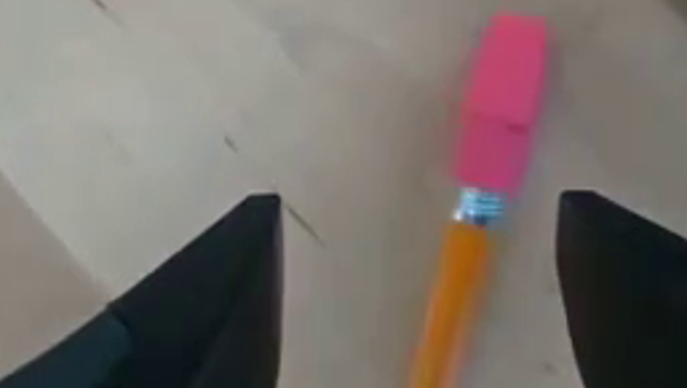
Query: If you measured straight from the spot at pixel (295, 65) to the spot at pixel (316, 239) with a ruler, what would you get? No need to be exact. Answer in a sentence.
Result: Between the spot at pixel (295, 65) and the spot at pixel (316, 239), the distance is 0.03 m.
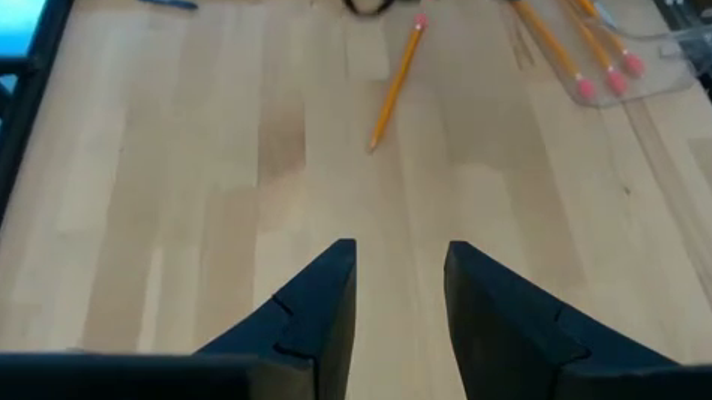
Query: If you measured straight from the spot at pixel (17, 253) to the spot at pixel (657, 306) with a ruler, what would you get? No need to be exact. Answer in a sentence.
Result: Between the spot at pixel (17, 253) and the spot at pixel (657, 306), the distance is 0.56 m.
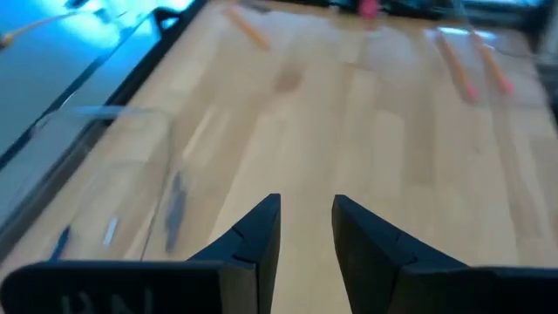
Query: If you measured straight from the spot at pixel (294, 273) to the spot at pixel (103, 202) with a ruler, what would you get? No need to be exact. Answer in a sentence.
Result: Between the spot at pixel (294, 273) and the spot at pixel (103, 202), the distance is 0.28 m.
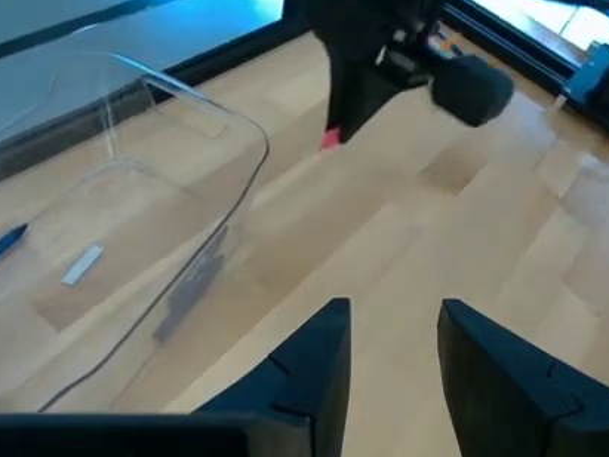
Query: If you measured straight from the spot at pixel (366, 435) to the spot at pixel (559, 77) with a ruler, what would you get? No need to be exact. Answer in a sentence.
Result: Between the spot at pixel (366, 435) and the spot at pixel (559, 77), the distance is 0.59 m.
